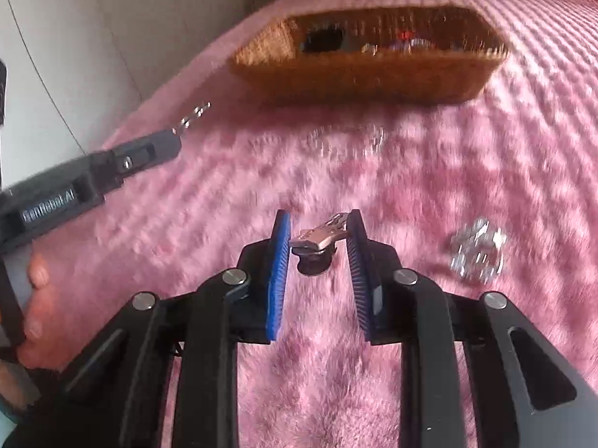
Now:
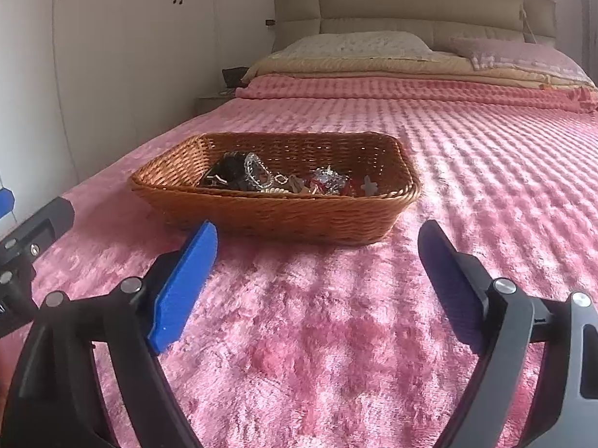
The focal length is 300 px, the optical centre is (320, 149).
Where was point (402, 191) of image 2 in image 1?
[497, 51]
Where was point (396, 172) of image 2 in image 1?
[486, 35]
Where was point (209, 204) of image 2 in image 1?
[313, 71]
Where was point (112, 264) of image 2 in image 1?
[218, 149]
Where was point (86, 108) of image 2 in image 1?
[138, 28]
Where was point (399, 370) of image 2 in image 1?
[510, 211]
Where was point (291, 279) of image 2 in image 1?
[403, 133]
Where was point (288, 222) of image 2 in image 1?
[395, 80]
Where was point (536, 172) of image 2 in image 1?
out of view
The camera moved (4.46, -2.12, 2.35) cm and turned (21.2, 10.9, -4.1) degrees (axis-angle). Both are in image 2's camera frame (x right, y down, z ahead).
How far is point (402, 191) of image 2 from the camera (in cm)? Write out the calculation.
In image 1: (497, 51)
Lens distortion: too large to triangulate
Depth ≈ 23.6 cm
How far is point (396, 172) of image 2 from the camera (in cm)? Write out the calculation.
In image 1: (486, 35)
Lens distortion: too large to triangulate
Depth ≈ 29.9 cm
